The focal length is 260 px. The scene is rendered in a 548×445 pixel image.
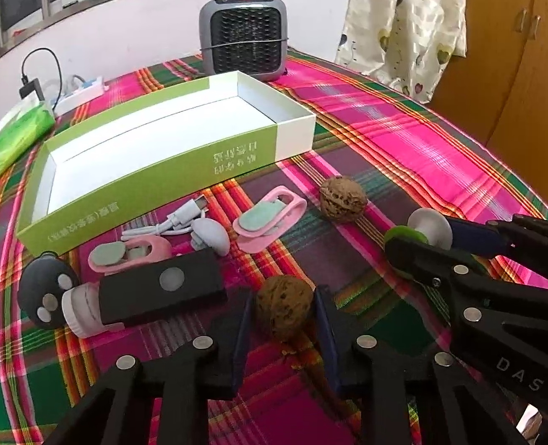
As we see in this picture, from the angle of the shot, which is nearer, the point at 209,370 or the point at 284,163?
the point at 209,370

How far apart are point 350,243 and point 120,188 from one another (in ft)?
0.483

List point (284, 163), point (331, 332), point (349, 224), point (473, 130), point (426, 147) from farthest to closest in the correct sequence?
point (473, 130)
point (426, 147)
point (284, 163)
point (349, 224)
point (331, 332)

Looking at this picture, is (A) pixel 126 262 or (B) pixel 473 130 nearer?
(A) pixel 126 262

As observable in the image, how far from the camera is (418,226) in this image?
0.134 m

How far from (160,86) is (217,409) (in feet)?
1.365

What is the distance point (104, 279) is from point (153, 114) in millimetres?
207

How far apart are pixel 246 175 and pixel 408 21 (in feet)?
2.407

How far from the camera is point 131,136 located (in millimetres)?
233

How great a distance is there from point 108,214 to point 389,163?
0.749ft

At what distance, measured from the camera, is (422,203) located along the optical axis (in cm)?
18.0

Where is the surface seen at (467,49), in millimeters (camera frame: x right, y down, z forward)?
(668, -616, 556)

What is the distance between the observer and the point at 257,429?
8.6cm

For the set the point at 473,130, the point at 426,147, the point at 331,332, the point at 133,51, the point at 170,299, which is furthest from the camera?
the point at 473,130

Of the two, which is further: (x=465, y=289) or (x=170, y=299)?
(x=170, y=299)

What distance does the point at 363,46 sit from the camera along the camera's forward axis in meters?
0.615

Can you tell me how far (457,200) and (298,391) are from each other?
0.195m

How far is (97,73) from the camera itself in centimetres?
41.5

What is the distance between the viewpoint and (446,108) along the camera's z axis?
2.401 feet

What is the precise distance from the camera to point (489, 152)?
0.255 m

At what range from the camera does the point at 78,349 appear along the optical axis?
0.331 ft

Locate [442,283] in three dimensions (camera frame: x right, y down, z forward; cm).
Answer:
(7.4, 2.7, 9.4)

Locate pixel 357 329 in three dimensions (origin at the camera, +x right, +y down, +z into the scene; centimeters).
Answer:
(3.0, 3.8, 8.4)
